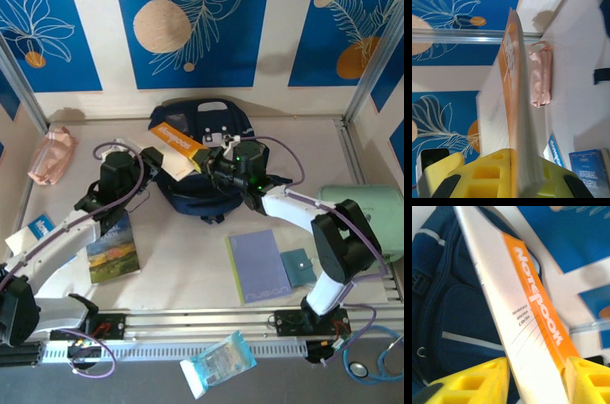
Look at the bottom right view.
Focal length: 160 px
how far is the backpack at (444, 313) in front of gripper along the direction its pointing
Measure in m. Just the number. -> 0.148
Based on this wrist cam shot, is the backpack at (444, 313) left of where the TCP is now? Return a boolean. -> true
